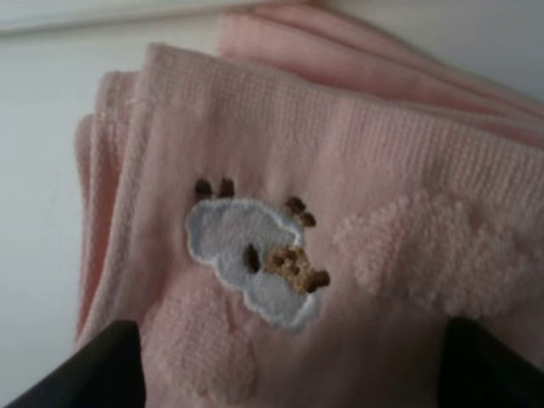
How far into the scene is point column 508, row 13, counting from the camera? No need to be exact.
13 cm
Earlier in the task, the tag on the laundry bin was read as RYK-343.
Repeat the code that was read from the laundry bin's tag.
The code on the laundry bin's tag was RYK-343.
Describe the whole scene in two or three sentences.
A folded pink cloth with a ribbed edge and fluffy raised patches lies on a pale surface. It has an embroidered grey and white cloud-shaped animal with brown details. Two dark, blurry gripper tips show at the bottom corners.
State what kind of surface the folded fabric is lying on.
The folded fabric is lying on a pale, whitish surface.
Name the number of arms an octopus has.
An octopus has eight arms.
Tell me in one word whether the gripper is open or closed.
Open
